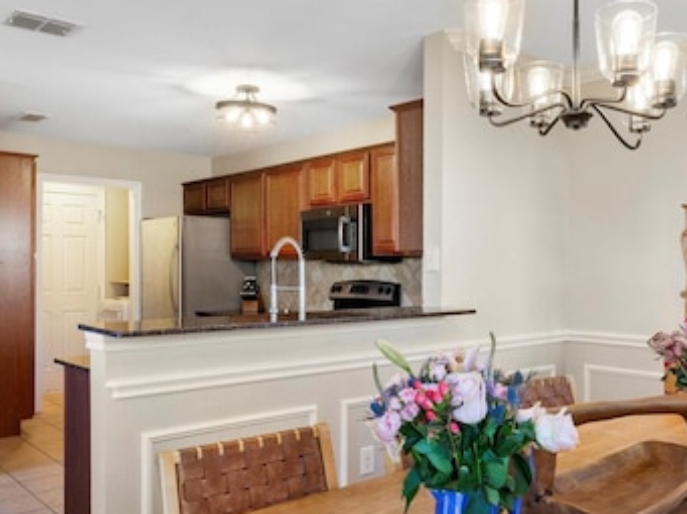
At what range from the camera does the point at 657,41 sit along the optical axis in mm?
1938

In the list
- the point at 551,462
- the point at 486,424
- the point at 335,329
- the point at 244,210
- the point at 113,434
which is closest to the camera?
the point at 486,424

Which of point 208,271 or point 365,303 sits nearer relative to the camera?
point 365,303

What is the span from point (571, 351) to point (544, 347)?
0.67 feet

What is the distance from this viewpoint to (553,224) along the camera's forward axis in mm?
3794

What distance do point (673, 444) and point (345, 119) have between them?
155 inches

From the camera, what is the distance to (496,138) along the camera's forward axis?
3.48m

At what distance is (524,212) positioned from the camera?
3.63 metres

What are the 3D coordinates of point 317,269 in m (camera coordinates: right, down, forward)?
(-0.21, 0.10, 5.91)

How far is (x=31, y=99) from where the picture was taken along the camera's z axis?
472 cm

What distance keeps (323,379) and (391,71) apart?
1.91 m

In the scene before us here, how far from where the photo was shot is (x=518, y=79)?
7.42 feet

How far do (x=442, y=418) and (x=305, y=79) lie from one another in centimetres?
345

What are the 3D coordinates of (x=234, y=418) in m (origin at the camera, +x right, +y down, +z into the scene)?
(-0.41, 0.62, 2.69)

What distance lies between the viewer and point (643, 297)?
3.49m

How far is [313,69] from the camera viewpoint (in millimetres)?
3979

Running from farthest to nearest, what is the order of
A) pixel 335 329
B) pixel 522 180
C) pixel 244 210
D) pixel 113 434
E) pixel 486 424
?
pixel 244 210, pixel 522 180, pixel 335 329, pixel 113 434, pixel 486 424

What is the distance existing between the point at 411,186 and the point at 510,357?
3.49 ft

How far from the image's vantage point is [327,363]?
2942 millimetres

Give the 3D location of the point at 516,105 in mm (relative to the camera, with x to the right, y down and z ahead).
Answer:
(556, -481, 2182)

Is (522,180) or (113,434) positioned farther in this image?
(522,180)

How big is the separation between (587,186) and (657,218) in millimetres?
449
